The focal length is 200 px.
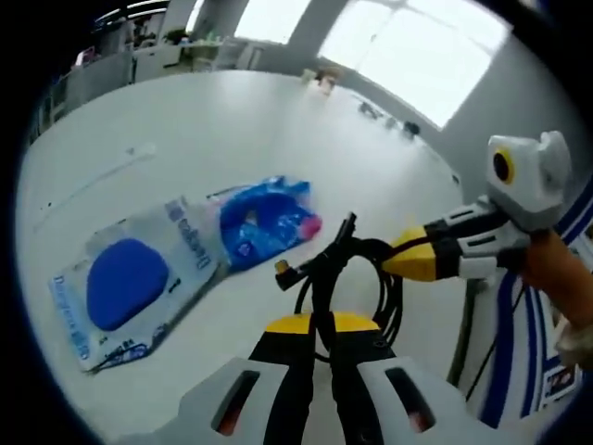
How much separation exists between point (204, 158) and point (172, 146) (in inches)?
2.84

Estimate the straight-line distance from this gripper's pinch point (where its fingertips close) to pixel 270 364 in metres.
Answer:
0.068

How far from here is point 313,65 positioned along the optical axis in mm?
1854

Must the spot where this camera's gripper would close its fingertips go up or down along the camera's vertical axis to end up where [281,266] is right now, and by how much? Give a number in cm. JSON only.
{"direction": "up", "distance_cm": 2.7}

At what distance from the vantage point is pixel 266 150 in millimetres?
327

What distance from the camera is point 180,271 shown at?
5.82 inches

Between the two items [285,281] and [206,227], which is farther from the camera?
[206,227]

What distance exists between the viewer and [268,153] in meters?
0.324

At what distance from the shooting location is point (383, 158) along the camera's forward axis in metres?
0.534

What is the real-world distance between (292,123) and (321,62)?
223.7 cm

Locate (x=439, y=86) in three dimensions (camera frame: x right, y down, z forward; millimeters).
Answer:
(1209, -1383, 1247)

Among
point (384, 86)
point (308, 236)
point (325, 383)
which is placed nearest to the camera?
point (325, 383)

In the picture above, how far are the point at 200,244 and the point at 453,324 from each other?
16.06 inches

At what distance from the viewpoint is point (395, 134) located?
848 mm

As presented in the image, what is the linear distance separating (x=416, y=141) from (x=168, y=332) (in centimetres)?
136.2

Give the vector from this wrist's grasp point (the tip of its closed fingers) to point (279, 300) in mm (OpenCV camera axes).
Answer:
(-34, 22, 64)

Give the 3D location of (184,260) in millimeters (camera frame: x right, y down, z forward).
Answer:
(-123, 30, 154)

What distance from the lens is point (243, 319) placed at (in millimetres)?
162

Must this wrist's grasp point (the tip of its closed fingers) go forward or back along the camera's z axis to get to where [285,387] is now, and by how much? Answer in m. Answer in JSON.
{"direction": "back", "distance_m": 0.077}

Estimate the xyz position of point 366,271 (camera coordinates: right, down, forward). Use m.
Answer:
(0.069, 0.057, 0.257)

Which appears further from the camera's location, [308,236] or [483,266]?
[308,236]

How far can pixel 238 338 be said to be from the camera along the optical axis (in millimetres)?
149

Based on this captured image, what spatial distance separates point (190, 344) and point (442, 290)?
0.392 m

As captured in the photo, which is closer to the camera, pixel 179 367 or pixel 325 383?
pixel 179 367

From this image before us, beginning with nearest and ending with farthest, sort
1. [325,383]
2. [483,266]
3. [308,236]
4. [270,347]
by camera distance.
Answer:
[270,347], [483,266], [325,383], [308,236]

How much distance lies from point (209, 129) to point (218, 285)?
30.2 cm

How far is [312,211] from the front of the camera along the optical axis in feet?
0.847
